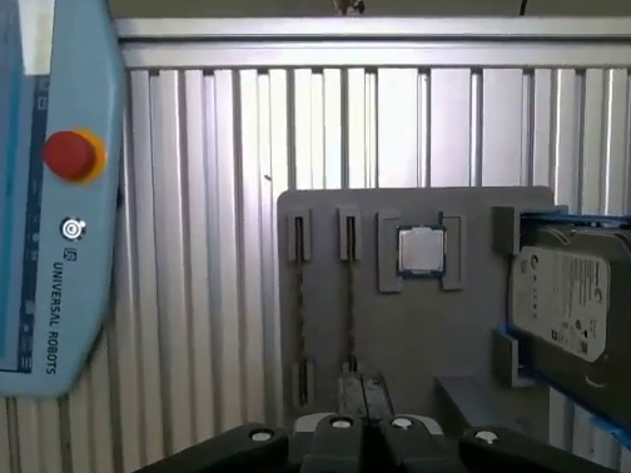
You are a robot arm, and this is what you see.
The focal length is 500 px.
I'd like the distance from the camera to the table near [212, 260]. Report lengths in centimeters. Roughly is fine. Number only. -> 37
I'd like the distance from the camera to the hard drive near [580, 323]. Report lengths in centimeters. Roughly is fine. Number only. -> 28
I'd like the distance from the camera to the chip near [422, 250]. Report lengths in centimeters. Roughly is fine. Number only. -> 36
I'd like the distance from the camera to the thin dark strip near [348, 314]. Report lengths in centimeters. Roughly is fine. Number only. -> 37
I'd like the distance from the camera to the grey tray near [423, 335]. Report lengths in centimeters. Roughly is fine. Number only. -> 37
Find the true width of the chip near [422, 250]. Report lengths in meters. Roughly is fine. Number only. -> 0.03
